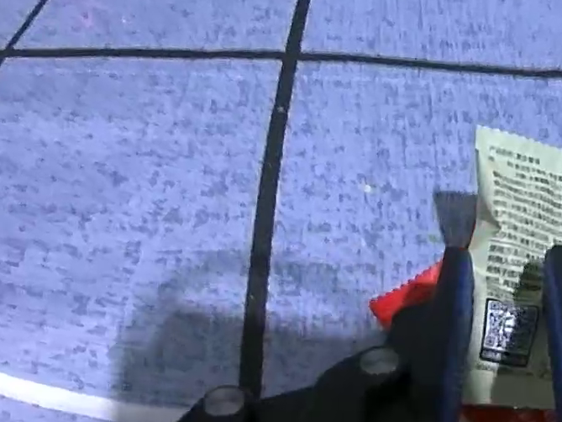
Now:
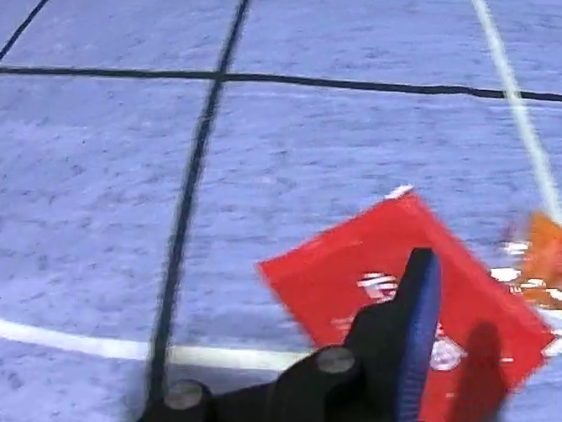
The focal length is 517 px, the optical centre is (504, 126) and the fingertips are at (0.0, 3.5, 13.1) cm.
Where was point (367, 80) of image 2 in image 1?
[468, 61]
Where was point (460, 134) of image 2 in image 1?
out of view
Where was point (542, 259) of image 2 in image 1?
out of view
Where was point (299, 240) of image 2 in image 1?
[417, 267]
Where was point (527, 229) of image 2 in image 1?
out of view
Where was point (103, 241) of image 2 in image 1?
[157, 275]
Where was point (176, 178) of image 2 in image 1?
[246, 188]
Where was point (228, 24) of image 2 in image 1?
out of view
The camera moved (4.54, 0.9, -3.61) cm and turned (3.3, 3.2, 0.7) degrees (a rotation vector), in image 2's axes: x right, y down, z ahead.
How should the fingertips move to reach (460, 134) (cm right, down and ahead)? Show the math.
Same point in image 1: out of view, so can't triangulate
Estimated depth ≈ 26.4 cm
Right of the camera = (x - centre x) * depth / focal length = (460 - 504) * 26.4 / 517 = -2.2 cm
Down from the camera = (y - centre y) * depth / focal length = (134 - 126) * 26.4 / 517 = 0.4 cm
From the fingertips = (right, down, depth) - fingertips = (-2.2, 0.4, 26.4) - (0.0, 3.5, 13.1) = (-2.2, -3.1, 13.3) cm
Between the fingers? no
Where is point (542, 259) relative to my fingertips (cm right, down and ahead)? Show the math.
Same point in image 1: out of view, so can't triangulate
Estimated depth ≈ 20.8 cm
Right of the camera ≈ 1.5 cm
Down from the camera ≈ 5.5 cm
From the fingertips = (right, down, depth) - fingertips = (1.5, 5.5, 20.8) - (0.0, 3.5, 13.1) = (1.5, 2.0, 7.7) cm
Between the fingers? no
